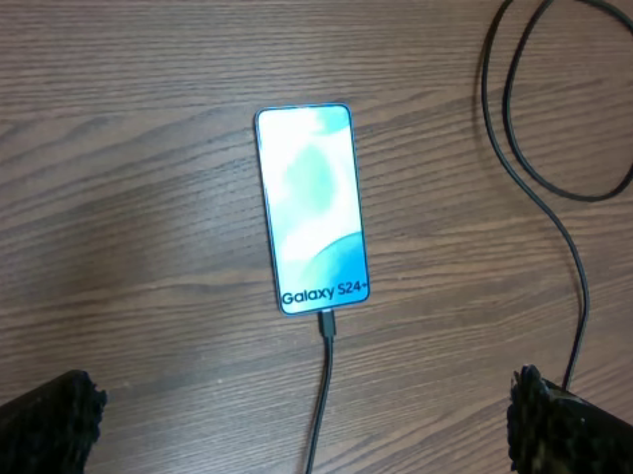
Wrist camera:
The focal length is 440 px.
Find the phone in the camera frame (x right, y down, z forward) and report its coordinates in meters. (-0.002, -0.072, 0.332)
